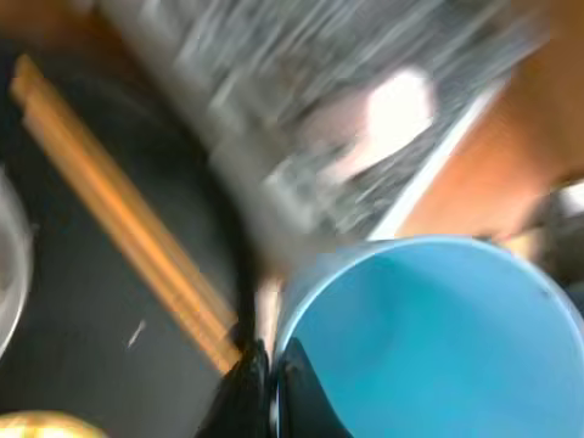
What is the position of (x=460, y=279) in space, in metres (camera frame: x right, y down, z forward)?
(0.058, 0.021, 0.137)

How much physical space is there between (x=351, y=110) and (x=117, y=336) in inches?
9.98

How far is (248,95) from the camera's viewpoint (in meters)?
0.28

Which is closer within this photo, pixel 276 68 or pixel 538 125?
pixel 276 68

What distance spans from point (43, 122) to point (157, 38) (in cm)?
10.1

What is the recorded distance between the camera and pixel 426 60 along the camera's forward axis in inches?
21.56

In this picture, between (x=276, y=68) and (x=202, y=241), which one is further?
(x=276, y=68)

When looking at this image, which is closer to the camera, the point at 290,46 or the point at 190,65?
the point at 190,65

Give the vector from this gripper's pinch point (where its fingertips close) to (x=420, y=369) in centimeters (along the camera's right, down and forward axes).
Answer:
(5.2, 2.2, 5.3)

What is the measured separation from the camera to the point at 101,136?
0.976 feet

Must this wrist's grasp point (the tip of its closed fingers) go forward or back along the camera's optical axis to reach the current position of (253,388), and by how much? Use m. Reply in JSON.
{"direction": "back", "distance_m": 0.027}

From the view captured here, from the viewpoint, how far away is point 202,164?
1.067 feet

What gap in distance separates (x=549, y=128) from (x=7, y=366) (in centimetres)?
84.0

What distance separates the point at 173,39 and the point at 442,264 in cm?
24.8

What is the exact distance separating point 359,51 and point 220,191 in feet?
0.91

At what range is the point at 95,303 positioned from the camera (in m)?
0.27

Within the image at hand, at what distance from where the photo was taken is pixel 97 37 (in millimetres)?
316

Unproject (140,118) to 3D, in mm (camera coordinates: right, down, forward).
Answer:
(-120, -80, 309)

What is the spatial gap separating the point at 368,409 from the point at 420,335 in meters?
0.03

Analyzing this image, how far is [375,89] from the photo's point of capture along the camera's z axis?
0.34 m

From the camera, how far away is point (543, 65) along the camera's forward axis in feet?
2.18

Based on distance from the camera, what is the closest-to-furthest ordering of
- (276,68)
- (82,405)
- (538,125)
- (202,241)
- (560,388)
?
(560,388) → (82,405) → (202,241) → (276,68) → (538,125)

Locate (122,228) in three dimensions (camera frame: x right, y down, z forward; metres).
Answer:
(-0.128, 0.007, 0.293)

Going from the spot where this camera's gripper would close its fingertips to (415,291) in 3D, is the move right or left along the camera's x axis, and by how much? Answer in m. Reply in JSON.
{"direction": "right", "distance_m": 0.051}

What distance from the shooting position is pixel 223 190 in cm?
33.3

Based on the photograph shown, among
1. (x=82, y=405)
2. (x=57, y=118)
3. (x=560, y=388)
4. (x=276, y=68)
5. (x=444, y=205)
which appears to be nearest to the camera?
(x=560, y=388)

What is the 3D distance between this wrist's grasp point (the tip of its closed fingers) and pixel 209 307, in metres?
0.24
